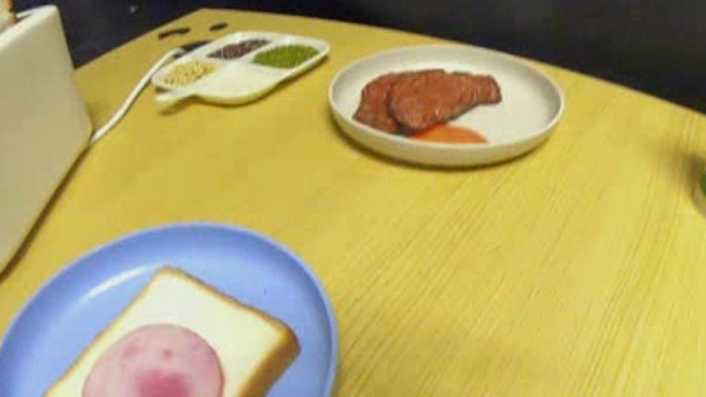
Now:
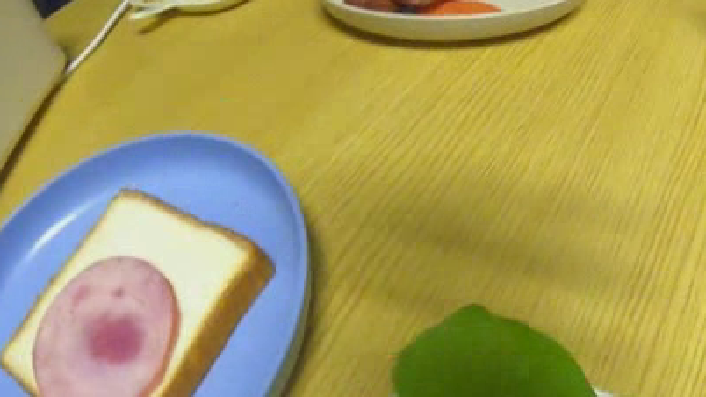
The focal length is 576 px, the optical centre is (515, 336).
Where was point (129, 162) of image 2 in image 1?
[169, 243]
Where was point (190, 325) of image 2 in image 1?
[233, 387]
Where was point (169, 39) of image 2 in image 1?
[190, 127]
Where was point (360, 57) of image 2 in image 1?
[364, 172]
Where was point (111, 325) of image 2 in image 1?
[161, 380]
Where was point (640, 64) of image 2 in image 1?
[595, 194]
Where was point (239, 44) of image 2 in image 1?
[256, 143]
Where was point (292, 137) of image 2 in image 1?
[307, 239]
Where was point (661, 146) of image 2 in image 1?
[608, 266]
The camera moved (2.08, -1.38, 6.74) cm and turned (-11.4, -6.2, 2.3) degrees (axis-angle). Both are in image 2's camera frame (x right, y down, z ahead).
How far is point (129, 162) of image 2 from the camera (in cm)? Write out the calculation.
Match in image 1: (169, 243)
Lens distortion: too large to triangulate
Depth by eye ≈ 23.8 cm
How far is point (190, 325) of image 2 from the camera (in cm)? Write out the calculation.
Match in image 1: (233, 387)
Lens distortion: too large to triangulate
Depth by eye ≈ 20.6 cm
